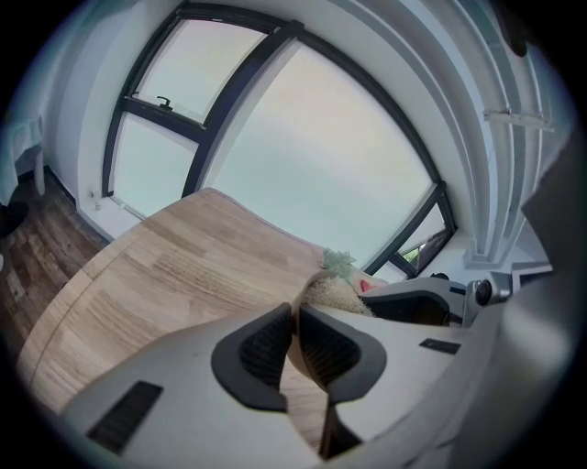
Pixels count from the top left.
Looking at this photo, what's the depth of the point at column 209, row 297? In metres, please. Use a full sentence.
The distance between the lens and the point at column 209, row 297 is 0.198 m.

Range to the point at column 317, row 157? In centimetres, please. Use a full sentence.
The range from the camera to the point at column 317, row 157 is 77.5 cm.

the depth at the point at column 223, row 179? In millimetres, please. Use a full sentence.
The z-distance from the camera to the point at column 223, row 179 is 788 mm.

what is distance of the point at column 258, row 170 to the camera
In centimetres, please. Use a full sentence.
The depth of the point at column 258, row 170 is 78.5 cm.

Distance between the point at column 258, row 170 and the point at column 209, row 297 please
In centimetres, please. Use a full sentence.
The point at column 258, row 170 and the point at column 209, row 297 are 75.9 cm apart.

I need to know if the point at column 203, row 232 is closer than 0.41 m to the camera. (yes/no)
yes

